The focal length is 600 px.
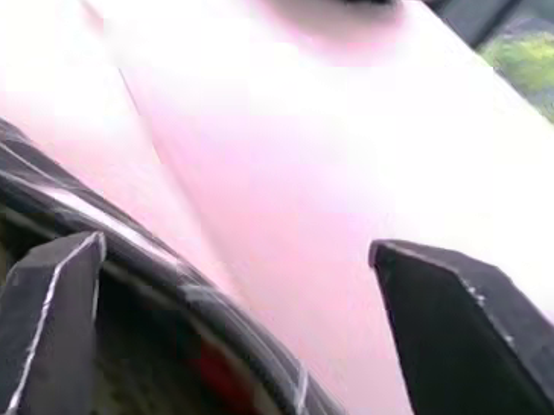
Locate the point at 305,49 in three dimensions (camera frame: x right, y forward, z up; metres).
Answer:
(0.020, 0.456, 0.119)

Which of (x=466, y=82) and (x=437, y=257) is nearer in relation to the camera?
(x=437, y=257)

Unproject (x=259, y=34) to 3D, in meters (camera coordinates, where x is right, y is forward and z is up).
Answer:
(-0.014, 0.446, 0.129)

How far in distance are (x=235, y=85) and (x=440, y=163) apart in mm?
149

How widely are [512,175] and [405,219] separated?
0.121 meters

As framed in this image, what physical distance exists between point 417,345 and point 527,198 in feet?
1.230

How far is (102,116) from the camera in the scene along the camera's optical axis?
32.0 centimetres

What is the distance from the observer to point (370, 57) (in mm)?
485

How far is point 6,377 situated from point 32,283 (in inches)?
0.61

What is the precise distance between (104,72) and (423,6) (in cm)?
34.5

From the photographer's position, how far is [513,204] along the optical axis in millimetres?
423

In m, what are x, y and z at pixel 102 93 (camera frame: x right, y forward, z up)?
(-0.099, 0.331, 0.065)

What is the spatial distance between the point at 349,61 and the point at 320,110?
0.077 metres

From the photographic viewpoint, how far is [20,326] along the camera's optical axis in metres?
0.065

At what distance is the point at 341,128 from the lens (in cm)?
40.8

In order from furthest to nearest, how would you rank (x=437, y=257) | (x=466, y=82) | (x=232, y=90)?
(x=466, y=82) → (x=232, y=90) → (x=437, y=257)

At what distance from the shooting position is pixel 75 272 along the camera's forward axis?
8.1 centimetres

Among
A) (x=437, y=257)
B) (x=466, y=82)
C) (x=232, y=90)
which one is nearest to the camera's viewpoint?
(x=437, y=257)

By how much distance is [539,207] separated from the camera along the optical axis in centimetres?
43.2

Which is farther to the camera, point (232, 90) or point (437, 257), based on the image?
point (232, 90)

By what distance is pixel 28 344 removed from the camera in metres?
0.063

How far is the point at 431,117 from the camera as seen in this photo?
46.0 centimetres
